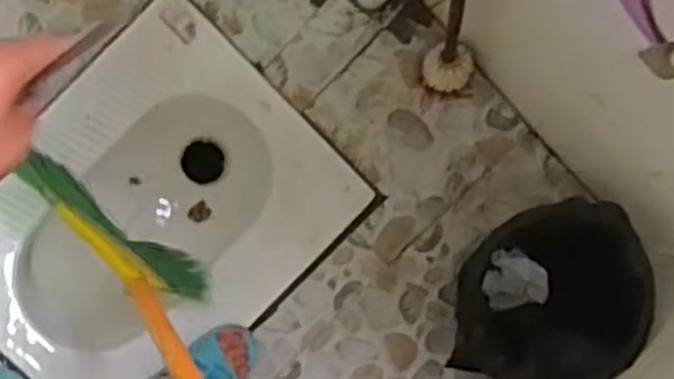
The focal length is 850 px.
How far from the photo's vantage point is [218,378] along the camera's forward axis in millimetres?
1198

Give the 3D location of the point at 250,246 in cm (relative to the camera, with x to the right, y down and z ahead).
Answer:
(-13.0, 8.6, 126.5)

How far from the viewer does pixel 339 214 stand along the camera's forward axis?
127.8 centimetres

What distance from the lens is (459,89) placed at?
1225 mm

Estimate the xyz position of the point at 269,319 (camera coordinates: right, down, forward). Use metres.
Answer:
(-0.102, 0.195, 1.255)

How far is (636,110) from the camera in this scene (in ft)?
3.48

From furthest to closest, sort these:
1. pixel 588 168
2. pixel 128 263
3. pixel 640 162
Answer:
pixel 588 168, pixel 640 162, pixel 128 263

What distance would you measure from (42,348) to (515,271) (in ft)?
2.34

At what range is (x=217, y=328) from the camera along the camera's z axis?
1.23 metres

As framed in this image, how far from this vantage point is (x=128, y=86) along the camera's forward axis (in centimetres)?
120.2

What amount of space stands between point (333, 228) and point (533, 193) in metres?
0.30

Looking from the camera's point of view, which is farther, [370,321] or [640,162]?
[370,321]

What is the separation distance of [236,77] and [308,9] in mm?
148

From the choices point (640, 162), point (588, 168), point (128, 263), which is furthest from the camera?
point (588, 168)

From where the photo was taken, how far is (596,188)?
4.050 feet

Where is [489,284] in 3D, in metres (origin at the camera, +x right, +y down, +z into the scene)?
(0.222, 0.141, 1.272)

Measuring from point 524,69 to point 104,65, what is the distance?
576mm

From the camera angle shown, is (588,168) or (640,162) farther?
(588,168)

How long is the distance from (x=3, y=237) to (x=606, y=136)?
0.85 metres

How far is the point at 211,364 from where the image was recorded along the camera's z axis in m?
1.21

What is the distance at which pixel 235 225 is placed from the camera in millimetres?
1379

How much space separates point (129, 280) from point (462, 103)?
0.58 meters

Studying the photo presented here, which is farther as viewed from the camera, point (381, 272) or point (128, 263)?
point (381, 272)
